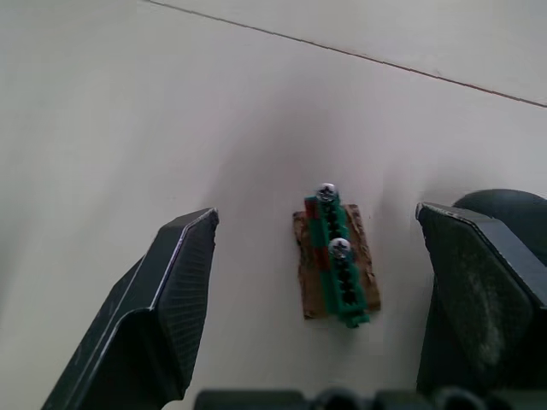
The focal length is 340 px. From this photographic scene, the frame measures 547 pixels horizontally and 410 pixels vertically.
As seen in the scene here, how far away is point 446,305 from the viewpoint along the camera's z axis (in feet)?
0.259

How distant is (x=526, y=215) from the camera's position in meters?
0.103

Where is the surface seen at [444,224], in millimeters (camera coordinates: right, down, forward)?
(43, 5, 84)

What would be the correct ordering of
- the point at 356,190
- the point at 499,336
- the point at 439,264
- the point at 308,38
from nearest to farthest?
1. the point at 499,336
2. the point at 439,264
3. the point at 356,190
4. the point at 308,38

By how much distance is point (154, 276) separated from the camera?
64 mm

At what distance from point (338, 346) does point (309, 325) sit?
11mm

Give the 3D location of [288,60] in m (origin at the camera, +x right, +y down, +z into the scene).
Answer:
(0.007, -0.071, 0.166)

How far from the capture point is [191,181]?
134 millimetres

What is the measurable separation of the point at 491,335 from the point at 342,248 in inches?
1.89

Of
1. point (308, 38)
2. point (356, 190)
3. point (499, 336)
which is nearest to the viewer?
point (499, 336)

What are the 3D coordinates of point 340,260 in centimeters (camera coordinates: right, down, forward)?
(2.1, 1.8, 10.5)

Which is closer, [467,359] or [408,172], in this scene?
[467,359]

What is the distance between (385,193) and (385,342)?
2.09 inches

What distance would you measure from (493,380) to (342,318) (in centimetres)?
4.3

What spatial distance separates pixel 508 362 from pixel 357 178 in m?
0.080

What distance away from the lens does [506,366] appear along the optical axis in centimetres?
6.0

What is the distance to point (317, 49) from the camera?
0.168 m

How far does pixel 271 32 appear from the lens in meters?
0.175

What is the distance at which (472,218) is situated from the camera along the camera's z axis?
77 mm

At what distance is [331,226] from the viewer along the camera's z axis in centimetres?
11.2

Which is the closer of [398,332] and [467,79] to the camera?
[398,332]

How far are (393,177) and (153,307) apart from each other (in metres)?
0.102

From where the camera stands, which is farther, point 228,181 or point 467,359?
point 228,181
